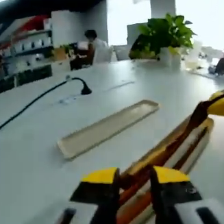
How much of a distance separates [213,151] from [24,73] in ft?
12.938

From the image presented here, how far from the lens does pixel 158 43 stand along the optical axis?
0.815 metres

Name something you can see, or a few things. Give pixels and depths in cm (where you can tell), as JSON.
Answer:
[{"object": "white table", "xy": [2, 169]}, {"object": "wooden spoon", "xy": [165, 149], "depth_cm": 18.4}, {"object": "potted plant", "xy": [164, 35], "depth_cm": 77.0}, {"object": "black cable", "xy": [16, 114]}, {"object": "cutlery case", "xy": [197, 144], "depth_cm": 19.0}, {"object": "case lid", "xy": [107, 128], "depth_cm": 27.2}]

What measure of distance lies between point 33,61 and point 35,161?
2851mm

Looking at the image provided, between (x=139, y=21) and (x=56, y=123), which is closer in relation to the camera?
(x=56, y=123)

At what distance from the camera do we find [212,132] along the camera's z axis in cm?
20.9

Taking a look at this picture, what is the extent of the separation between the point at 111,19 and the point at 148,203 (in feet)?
14.149

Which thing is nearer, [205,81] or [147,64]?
[205,81]

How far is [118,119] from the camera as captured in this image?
297mm

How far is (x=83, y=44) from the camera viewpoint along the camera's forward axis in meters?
2.873

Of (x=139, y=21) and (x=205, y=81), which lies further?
(x=139, y=21)

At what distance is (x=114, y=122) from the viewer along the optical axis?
0.288 metres

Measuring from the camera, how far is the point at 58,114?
347 millimetres

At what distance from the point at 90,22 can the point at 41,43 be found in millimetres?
1806

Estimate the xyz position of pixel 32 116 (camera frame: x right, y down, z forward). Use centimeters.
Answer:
(-22.4, 1.4, 35.8)

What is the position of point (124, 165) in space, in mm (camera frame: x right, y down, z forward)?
(15, 72, 183)

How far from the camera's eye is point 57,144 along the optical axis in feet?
0.778

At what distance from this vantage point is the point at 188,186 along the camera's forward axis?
0.222 feet
